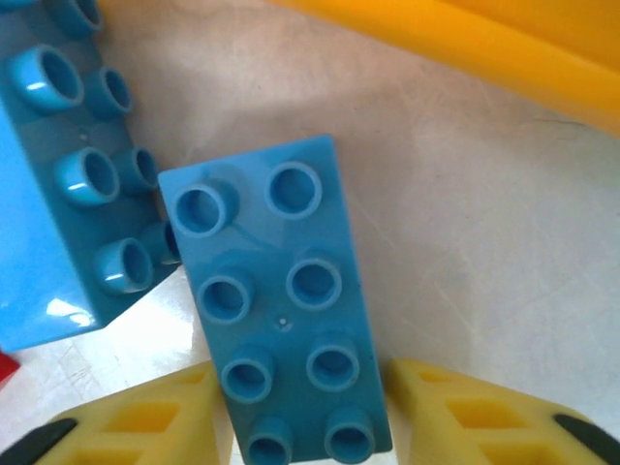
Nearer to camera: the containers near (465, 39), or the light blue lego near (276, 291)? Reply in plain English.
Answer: The containers, by the look of it.
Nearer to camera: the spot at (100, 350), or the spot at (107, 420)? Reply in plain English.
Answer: The spot at (107, 420), by the look of it.
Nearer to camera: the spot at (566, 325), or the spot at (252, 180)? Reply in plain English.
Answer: The spot at (252, 180), by the look of it.
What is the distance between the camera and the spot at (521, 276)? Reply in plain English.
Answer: Around 8.5 cm.
